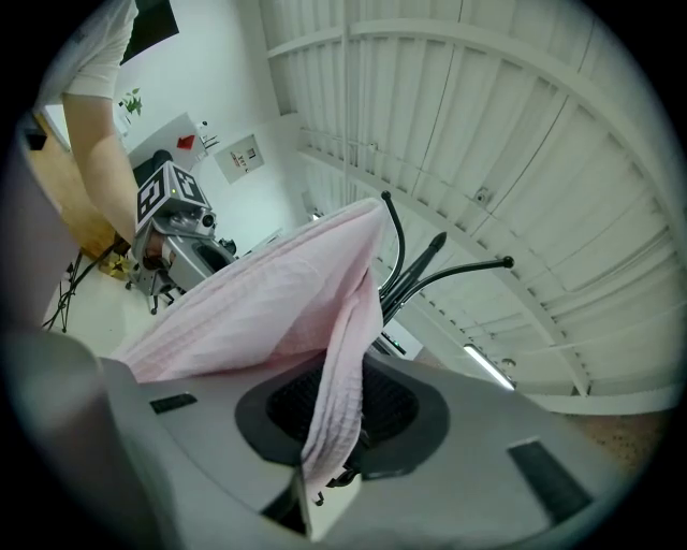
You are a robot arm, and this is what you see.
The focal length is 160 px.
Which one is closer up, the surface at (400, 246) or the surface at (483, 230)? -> the surface at (400, 246)
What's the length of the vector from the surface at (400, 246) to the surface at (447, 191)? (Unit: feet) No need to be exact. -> 5 feet
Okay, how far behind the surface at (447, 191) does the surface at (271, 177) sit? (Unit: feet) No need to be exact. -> 3 feet
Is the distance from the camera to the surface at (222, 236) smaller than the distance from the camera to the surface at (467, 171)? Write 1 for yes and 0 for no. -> 0
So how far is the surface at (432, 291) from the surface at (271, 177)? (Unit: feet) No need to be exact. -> 10 feet
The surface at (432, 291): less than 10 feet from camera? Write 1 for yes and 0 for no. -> 1
